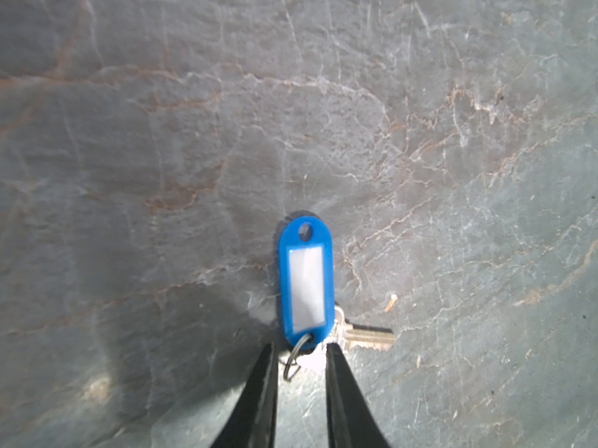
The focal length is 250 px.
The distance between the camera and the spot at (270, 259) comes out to 9.4 cm.
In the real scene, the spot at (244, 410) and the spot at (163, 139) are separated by 7.5 cm, point to point.
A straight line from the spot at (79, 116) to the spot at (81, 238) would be 3.1 cm long.
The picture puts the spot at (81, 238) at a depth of 7.1 cm.
